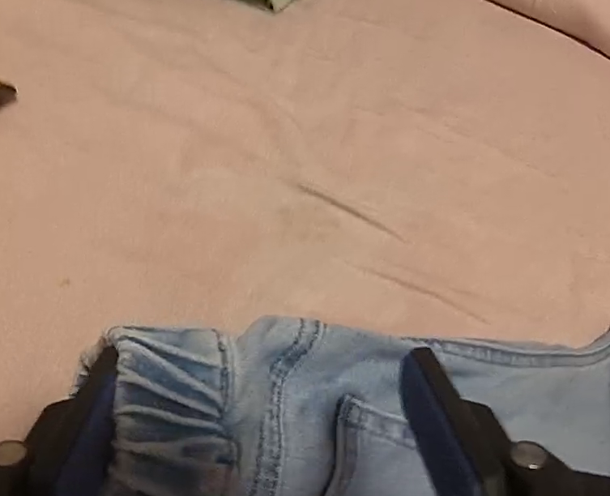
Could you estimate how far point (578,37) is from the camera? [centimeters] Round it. approximately 53 cm
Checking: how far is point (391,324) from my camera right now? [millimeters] approximately 231 mm
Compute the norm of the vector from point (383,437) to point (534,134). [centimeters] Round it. approximately 29 cm
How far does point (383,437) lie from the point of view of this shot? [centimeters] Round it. approximately 17 cm
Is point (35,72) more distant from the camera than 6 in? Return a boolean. true
